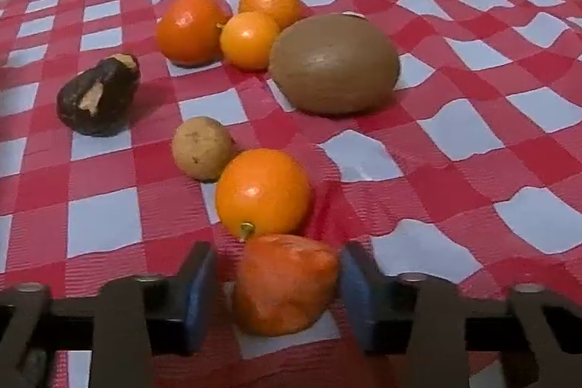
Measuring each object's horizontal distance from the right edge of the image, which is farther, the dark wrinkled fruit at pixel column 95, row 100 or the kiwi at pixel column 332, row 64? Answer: The dark wrinkled fruit
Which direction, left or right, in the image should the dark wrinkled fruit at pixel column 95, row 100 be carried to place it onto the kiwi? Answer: Right
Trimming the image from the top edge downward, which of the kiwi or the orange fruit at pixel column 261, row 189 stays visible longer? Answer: The orange fruit
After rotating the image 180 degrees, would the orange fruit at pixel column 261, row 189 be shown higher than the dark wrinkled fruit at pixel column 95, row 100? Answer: Yes
